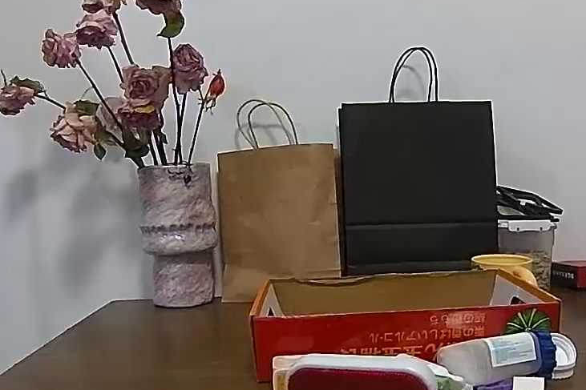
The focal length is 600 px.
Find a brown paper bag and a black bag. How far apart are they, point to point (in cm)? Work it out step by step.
Brown paper bag: pixel (279, 217), depth ≈ 102.0 cm
Black bag: pixel (417, 166), depth ≈ 95.0 cm
Gap in the image plane ≈ 23.8 cm
Depth gap = 102.0 − 95.0 = 7.0 cm
Straight-line distance = √(gap in the image plane² + depth gap²) = √(23.8² + 7.0²) = 24.8 cm
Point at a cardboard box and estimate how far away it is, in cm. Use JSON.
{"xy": [381, 315], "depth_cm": 59.9}
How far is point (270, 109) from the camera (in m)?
1.05
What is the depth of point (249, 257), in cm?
103.4
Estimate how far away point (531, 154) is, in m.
1.04
